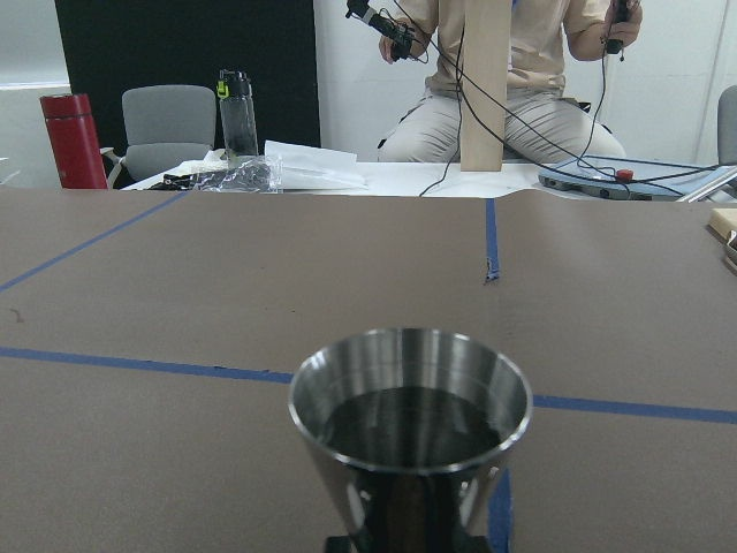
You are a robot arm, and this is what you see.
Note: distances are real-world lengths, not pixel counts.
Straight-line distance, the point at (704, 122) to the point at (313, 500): 2.68 metres.
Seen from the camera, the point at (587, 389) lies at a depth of 0.30 metres.
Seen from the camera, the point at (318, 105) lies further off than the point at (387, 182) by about 1.26 metres.
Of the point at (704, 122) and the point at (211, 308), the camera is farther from the point at (704, 122).
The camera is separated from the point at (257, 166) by 0.99 metres.
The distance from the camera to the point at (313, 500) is 0.23 metres.
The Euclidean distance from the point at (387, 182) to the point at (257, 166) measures 0.31 metres.
